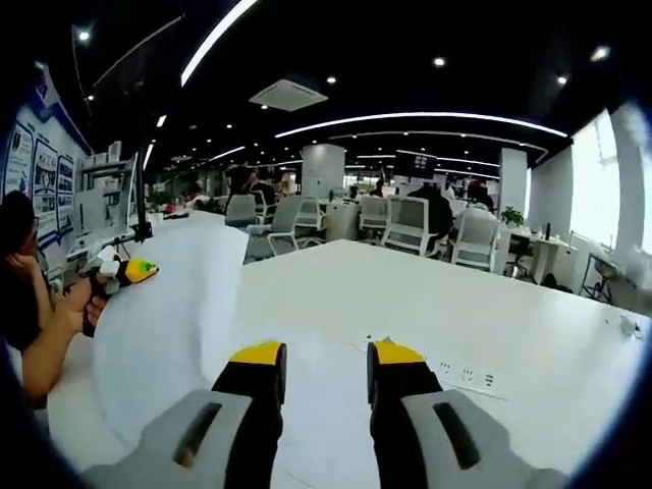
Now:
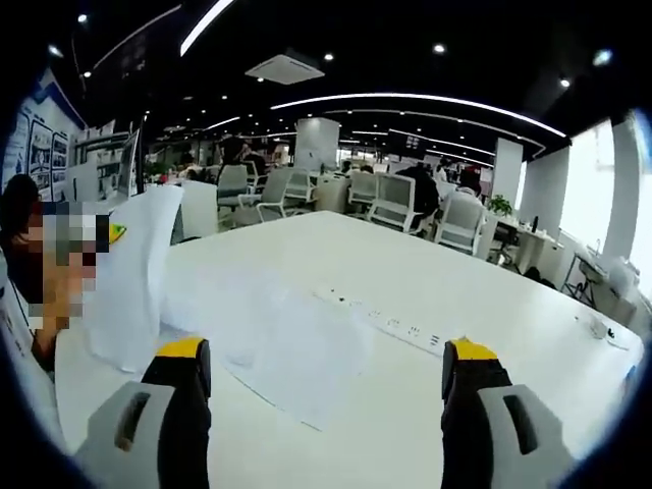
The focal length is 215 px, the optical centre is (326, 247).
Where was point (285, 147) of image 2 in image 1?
[292, 175]
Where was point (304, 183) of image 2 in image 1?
[314, 211]
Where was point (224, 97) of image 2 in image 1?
[229, 126]
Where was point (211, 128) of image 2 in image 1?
[217, 158]
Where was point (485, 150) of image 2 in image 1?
[490, 162]
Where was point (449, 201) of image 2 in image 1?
[464, 219]
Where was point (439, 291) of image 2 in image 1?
[481, 322]
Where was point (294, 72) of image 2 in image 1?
[298, 98]
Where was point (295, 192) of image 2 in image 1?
[306, 220]
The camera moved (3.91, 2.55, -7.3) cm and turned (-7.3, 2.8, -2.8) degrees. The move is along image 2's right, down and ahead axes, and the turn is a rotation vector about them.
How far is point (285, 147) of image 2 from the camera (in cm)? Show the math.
Same point in image 1: (292, 175)
Lens distortion: too large to triangulate
Estimated depth ≈ 494.6 cm
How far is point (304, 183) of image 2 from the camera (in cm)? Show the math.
Same point in image 1: (314, 211)
Lens distortion: small
Without the rotation = (314, 211) rotated by (7.3, -2.8, 2.8) degrees = (305, 181)
Disparity in y = 181 - 183 = -2 px, too small to triangulate
Estimated depth ≈ 343.4 cm
